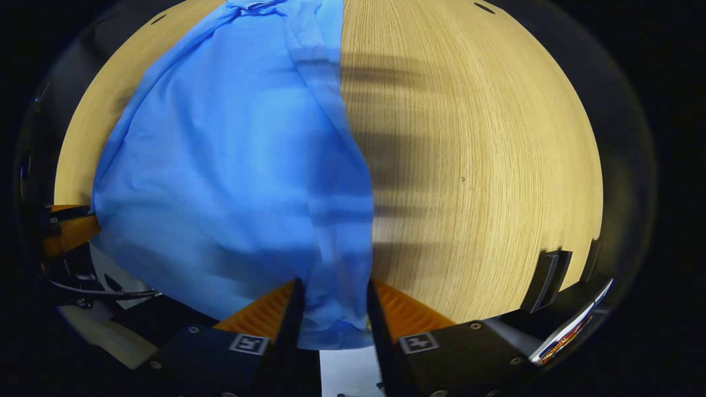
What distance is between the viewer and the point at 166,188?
12.1 cm

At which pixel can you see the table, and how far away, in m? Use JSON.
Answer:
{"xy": [489, 146], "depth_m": 0.145}

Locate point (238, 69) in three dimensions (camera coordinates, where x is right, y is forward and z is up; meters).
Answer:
(-0.093, 0.131, 0.124)

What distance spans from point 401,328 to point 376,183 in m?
0.098

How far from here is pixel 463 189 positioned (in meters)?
0.141

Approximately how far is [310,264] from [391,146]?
104 millimetres

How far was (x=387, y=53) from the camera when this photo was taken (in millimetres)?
149

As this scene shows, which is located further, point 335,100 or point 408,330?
point 335,100

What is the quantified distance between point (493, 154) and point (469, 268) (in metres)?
0.102

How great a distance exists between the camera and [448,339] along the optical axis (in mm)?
62

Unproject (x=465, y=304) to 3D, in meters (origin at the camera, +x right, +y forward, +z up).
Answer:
(0.093, 0.136, -0.096)

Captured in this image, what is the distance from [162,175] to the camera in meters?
0.119

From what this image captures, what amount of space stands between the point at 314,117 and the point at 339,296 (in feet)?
0.453

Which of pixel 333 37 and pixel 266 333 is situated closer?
pixel 266 333

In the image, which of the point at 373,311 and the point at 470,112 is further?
the point at 470,112

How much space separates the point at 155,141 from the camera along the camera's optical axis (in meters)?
0.116

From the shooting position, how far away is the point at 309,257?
0.428 feet

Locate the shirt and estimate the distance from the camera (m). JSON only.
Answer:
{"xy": [235, 166], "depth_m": 0.128}

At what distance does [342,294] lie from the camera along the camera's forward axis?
12.8cm
